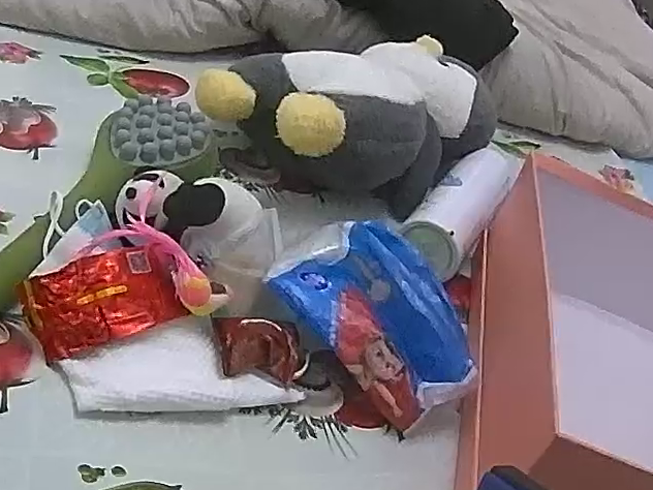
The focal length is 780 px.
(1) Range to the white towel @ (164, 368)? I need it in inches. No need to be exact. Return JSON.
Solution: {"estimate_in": 19}
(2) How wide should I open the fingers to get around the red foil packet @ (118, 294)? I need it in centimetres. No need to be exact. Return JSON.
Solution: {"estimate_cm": 6}
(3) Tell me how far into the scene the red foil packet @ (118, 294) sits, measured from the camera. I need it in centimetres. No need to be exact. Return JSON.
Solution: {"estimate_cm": 48}
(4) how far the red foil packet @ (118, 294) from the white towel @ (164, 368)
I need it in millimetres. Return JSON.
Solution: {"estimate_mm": 55}
